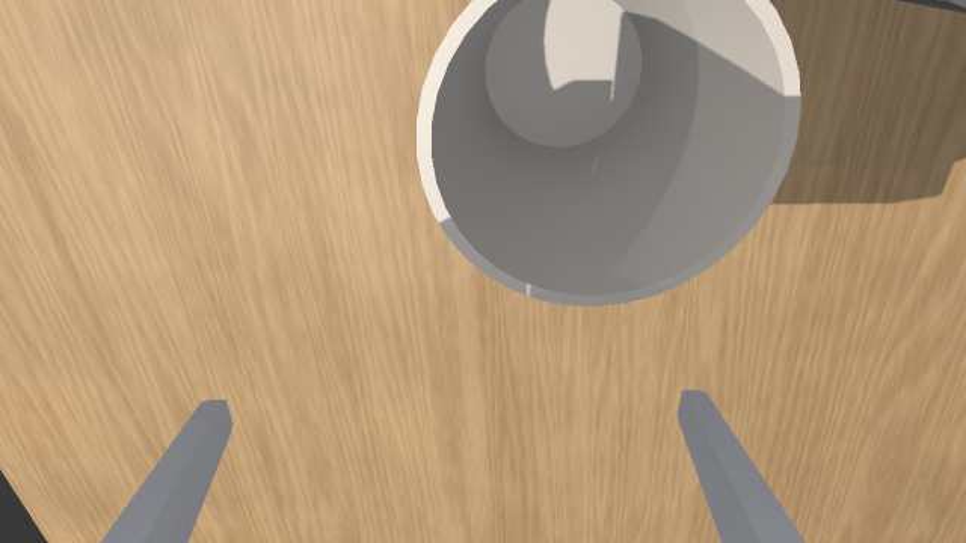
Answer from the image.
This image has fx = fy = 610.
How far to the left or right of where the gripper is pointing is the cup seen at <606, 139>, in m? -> Close to 0.046 metres to the right.
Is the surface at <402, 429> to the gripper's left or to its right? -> Easy: left.
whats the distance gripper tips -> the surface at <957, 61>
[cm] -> About 19.2 centimetres straight-line.
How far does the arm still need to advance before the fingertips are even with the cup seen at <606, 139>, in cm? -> Roughly 10.0 centimetres ahead of the tips.
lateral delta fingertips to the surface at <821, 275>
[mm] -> Estimate: 133 millimetres to the right.
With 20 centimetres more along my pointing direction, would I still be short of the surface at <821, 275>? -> No.
